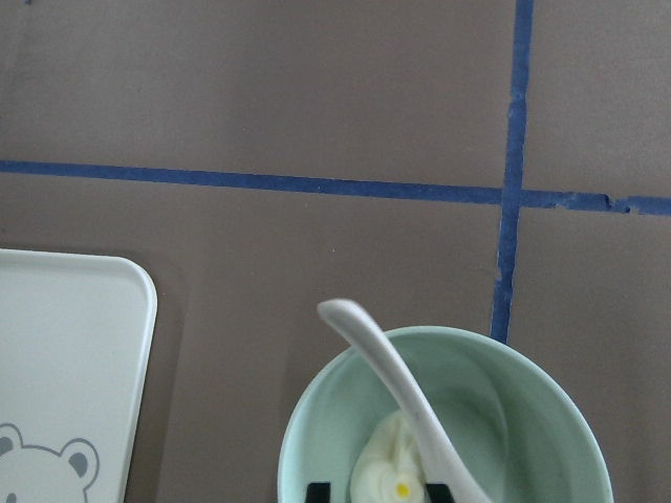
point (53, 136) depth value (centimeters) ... 37
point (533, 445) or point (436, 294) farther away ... point (436, 294)
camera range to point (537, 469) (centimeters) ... 22
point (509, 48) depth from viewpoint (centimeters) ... 29
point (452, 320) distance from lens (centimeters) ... 27
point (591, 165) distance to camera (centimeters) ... 26
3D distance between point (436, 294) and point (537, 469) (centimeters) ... 10
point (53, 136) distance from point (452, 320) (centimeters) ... 33
